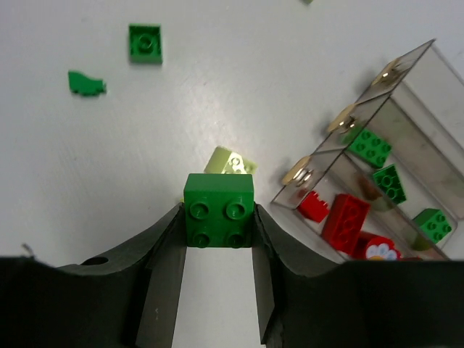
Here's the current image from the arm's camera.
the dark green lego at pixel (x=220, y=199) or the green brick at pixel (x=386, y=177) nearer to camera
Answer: dark green lego
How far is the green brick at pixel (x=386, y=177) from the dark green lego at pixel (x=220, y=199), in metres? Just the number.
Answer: 0.280
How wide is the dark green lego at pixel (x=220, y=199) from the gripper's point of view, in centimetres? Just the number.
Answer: 3.2
